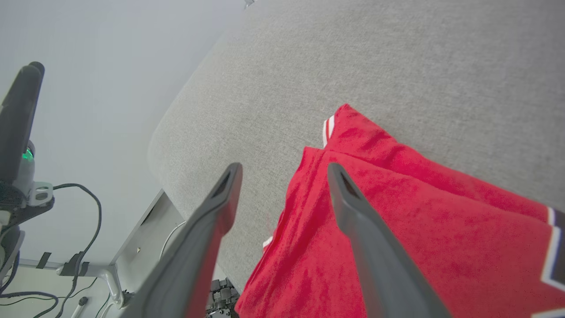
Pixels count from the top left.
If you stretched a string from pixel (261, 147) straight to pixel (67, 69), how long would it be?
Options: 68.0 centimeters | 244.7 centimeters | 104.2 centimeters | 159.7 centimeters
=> 68.0 centimeters
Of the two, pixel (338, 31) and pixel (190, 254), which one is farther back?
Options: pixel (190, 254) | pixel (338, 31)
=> pixel (338, 31)
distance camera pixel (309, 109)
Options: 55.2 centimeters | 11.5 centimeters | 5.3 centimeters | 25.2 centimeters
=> 25.2 centimeters
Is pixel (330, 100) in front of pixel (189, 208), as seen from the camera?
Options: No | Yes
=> Yes
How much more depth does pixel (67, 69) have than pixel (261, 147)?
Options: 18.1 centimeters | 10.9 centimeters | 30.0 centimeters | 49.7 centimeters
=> 30.0 centimeters
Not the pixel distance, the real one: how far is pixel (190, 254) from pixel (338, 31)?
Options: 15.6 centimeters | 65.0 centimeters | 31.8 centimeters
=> 31.8 centimeters
